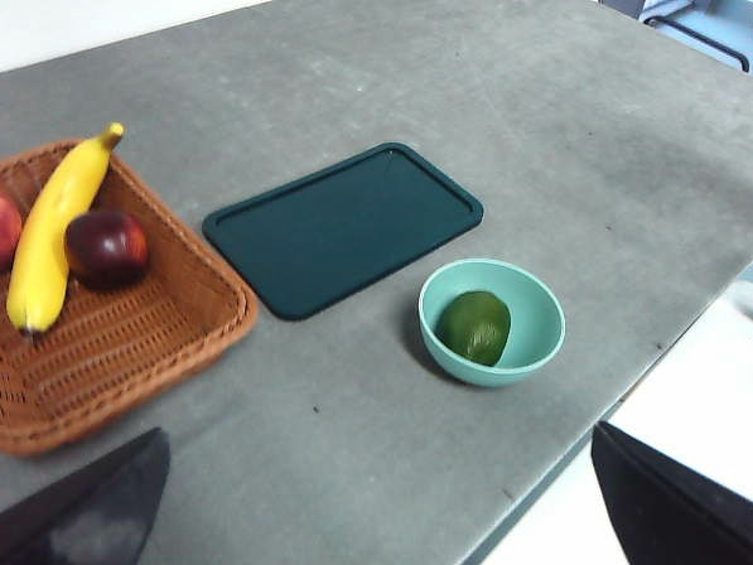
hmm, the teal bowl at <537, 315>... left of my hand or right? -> Right
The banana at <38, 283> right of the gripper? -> No
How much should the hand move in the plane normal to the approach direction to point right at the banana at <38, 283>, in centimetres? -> Left 26.9cm, then down 7.2cm
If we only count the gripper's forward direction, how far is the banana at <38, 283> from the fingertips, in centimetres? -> 32.1cm
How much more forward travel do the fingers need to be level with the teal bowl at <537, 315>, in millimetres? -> 358mm
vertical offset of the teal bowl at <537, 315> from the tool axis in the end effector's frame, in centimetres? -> Down 11.4cm
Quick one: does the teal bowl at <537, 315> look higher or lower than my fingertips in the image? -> Higher
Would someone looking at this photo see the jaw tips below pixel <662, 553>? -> No
